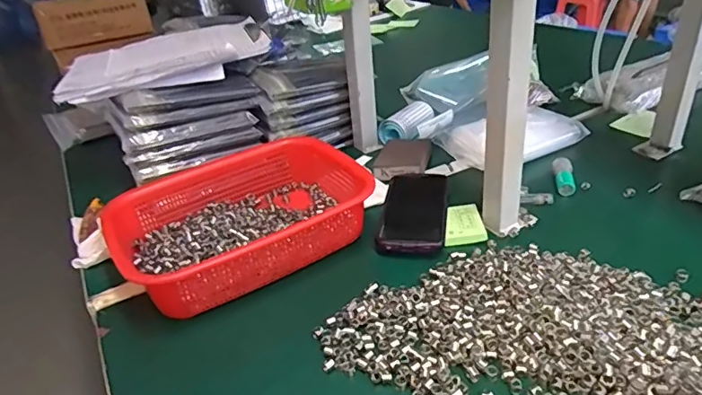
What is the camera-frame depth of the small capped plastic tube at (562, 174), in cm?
66.2
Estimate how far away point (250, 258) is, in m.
0.56
